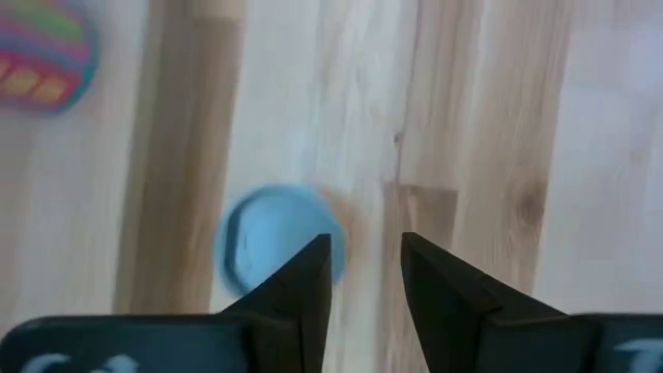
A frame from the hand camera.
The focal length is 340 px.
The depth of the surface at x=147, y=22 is 157 mm.
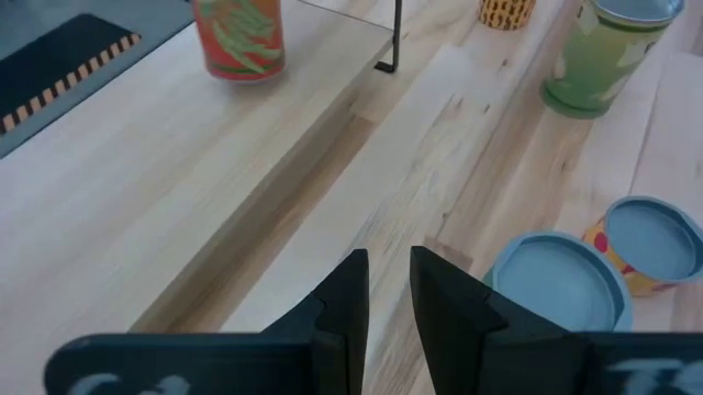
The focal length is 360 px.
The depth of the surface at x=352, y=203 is 303 mm.
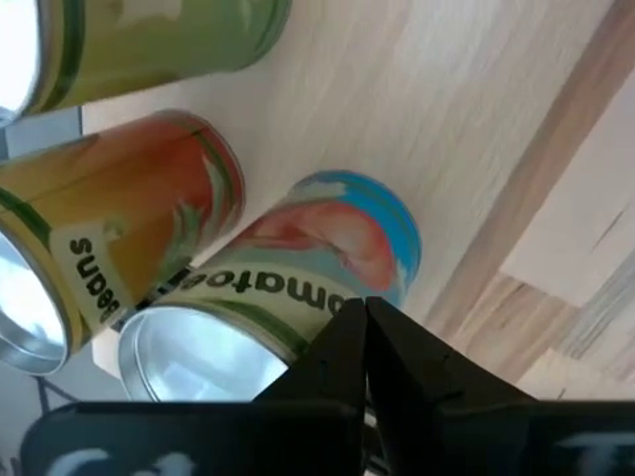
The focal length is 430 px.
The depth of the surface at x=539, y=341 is 229 mm.
